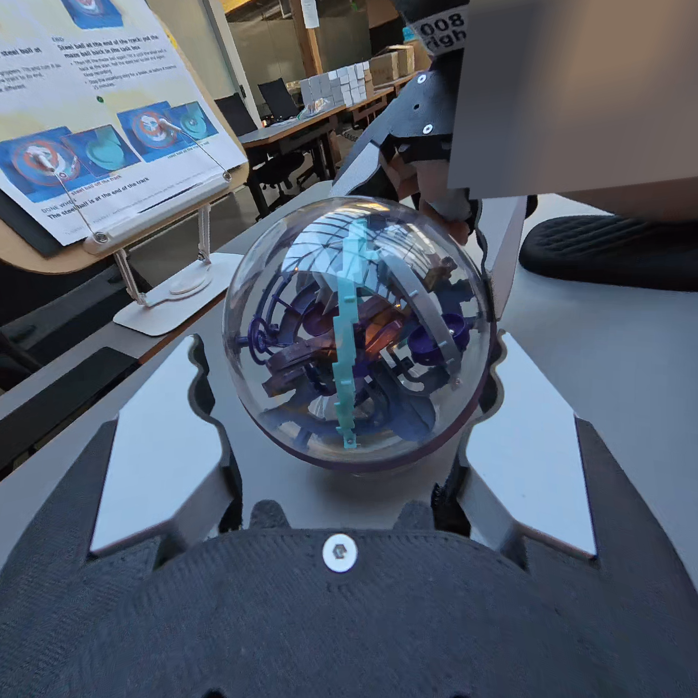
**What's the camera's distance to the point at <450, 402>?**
Its depth is about 13.4 centimetres.

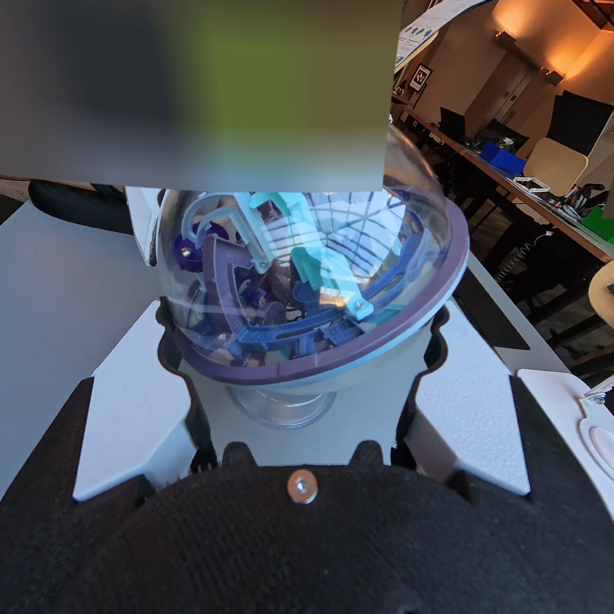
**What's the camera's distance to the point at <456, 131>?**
Its depth is about 204.3 centimetres.

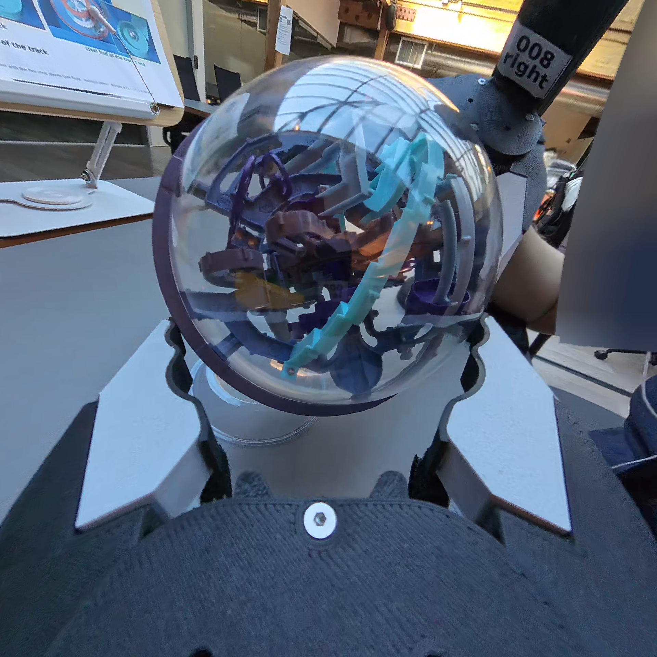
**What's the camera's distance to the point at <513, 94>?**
Its depth is about 18.6 centimetres.

